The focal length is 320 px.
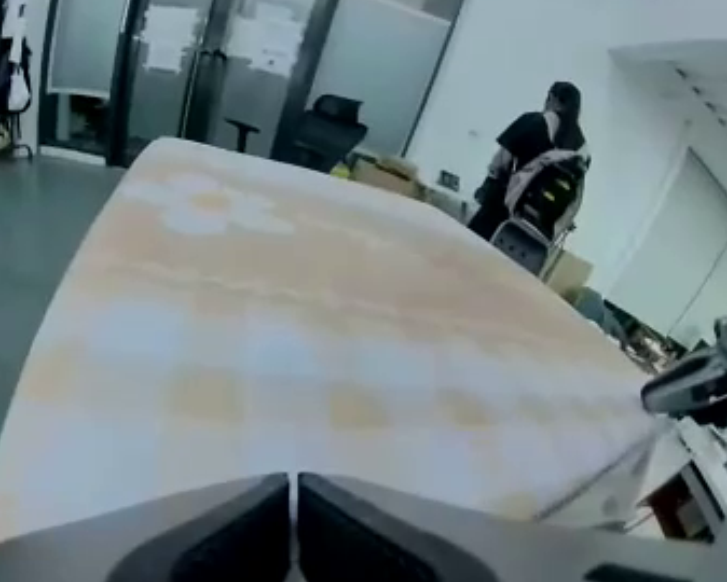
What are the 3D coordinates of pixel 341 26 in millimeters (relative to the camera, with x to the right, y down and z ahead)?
(-79, -2117, 2251)

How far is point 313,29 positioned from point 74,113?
2.46 meters

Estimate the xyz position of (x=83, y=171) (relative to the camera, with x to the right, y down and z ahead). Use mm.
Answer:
(-2392, -1132, 2128)

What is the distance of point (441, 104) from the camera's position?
2.38 metres

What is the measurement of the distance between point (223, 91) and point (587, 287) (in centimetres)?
386.6

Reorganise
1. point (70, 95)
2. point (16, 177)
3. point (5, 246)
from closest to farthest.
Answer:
point (5, 246)
point (16, 177)
point (70, 95)

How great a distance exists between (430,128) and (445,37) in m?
0.82

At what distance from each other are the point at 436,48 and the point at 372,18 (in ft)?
1.86

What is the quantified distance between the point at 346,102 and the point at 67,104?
2.83 metres

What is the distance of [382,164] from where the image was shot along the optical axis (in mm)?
2304

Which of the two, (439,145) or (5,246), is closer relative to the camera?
(5,246)

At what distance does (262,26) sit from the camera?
2.15 m

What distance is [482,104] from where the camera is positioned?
2.38 metres

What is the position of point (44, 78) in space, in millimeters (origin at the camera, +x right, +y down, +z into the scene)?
(-2868, -2161, 1876)

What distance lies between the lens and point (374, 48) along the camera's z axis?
7.750 ft

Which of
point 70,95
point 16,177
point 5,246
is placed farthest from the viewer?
point 70,95

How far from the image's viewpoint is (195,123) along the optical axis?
7.945 ft

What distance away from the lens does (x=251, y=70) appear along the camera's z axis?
230.5 centimetres

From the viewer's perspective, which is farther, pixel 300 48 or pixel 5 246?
pixel 300 48

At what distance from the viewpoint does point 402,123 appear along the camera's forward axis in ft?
8.78

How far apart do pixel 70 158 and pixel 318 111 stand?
251.8 centimetres

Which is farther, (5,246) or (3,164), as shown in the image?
(3,164)

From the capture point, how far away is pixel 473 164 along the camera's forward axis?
259.0 cm
